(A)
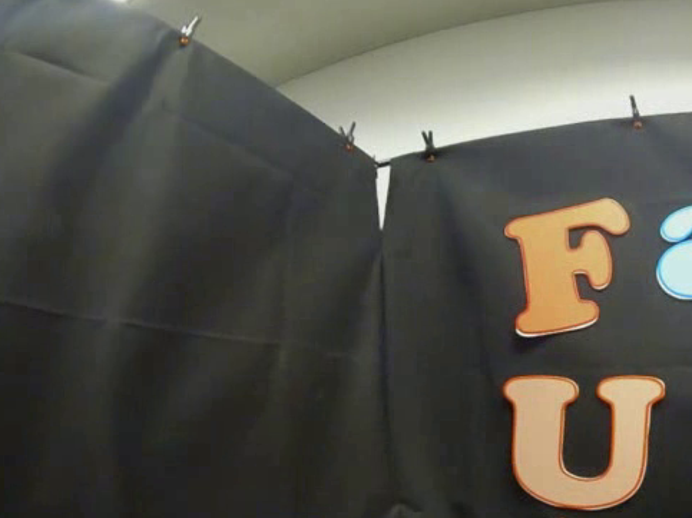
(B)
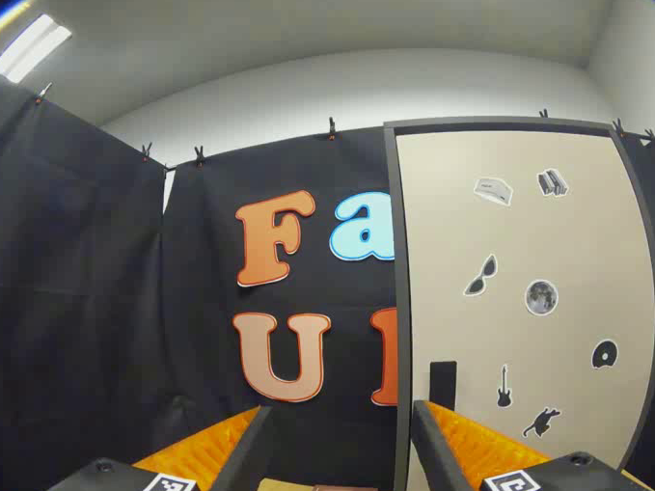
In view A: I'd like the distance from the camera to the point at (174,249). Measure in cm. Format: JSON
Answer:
{"value_cm": 66.7}
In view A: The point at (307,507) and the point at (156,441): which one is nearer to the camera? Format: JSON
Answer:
{"value": "point at (156,441)"}
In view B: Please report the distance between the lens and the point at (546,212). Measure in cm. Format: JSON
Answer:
{"value_cm": 32.5}
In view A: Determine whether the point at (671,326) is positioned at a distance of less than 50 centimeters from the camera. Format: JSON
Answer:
{"value": false}
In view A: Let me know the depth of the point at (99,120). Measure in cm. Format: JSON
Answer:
{"value_cm": 58.9}
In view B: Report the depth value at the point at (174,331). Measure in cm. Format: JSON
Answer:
{"value_cm": 90.2}
